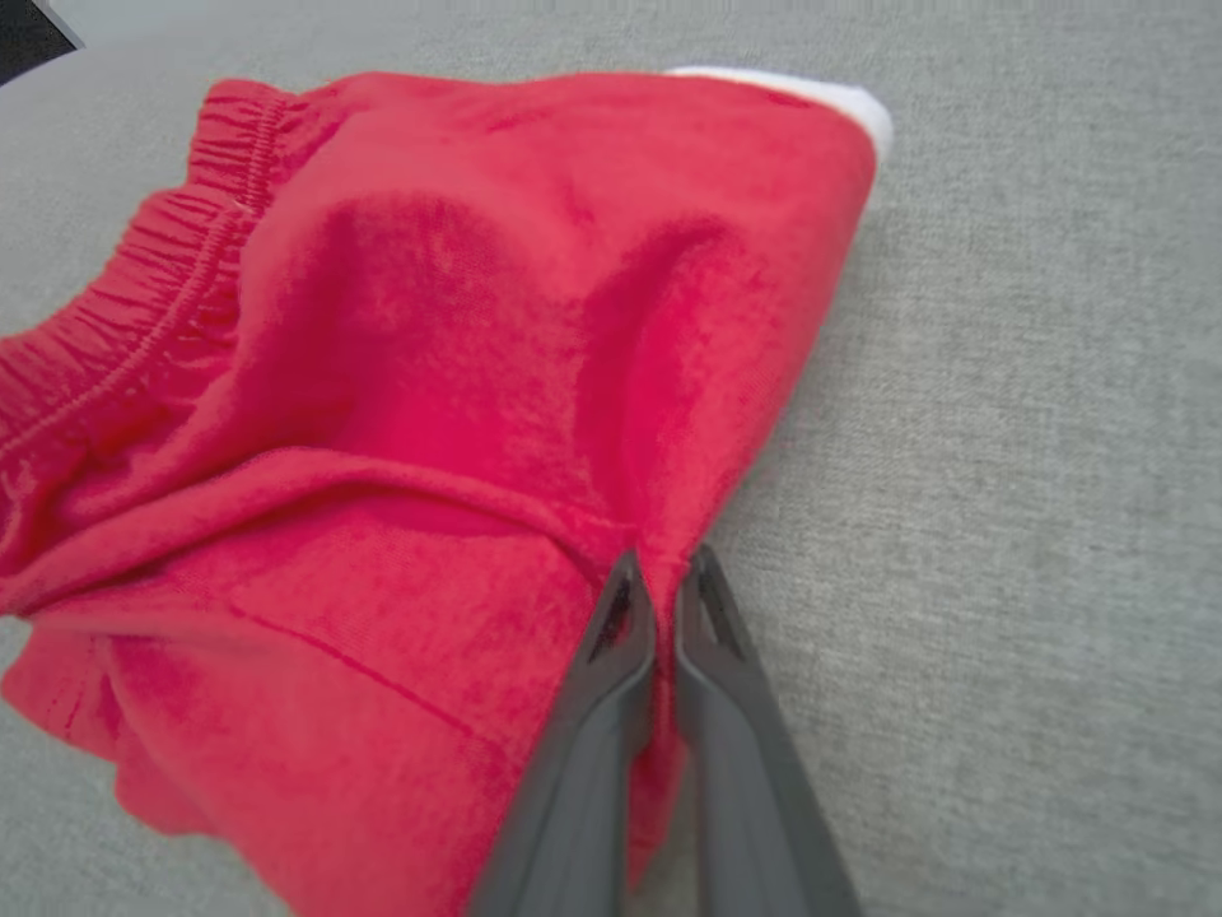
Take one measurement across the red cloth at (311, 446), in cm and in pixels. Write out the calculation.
Physical size ≈ 16.0 cm
Endpoints: (188, 833), (429, 78)
Size in pixels = √((429 − 188)² + (833 − 78)²) = 793 px
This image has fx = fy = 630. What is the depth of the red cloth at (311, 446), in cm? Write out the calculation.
Distance = focal length × physical size / size in pixels = 630 × 16.0 / 793 = 12.7 cm
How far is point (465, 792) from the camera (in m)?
0.096
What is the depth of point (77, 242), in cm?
23.0
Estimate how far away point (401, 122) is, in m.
0.126
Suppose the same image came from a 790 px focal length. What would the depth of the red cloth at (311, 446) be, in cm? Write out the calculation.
Distance = focal length × physical size / size in pixels = 790 × 16.0 / 793 = 15.9 cm
